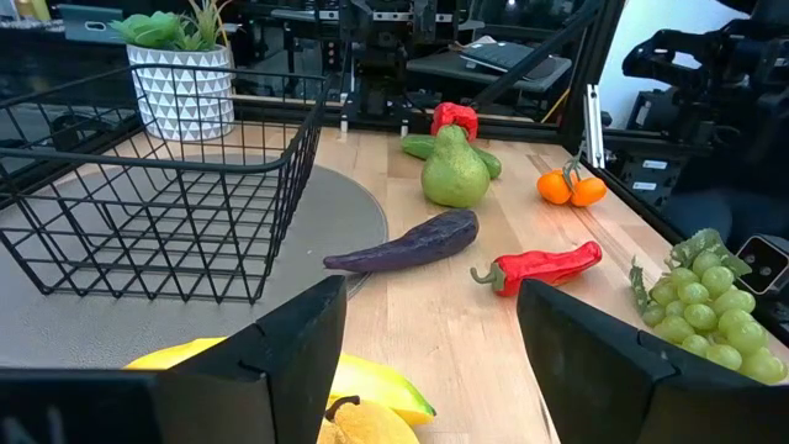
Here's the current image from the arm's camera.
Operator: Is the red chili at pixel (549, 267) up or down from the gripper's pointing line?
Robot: Down.
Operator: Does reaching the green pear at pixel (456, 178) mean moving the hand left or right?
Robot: Right.
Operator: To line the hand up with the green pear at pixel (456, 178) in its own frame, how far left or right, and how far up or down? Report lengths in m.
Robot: 0.058 metres to the right; 0.053 metres down.
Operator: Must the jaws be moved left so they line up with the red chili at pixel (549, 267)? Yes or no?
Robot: No.
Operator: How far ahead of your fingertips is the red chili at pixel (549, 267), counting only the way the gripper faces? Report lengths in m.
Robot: 0.232 metres.
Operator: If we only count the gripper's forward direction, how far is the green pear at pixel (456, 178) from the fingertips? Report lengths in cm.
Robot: 36.6 centimetres.
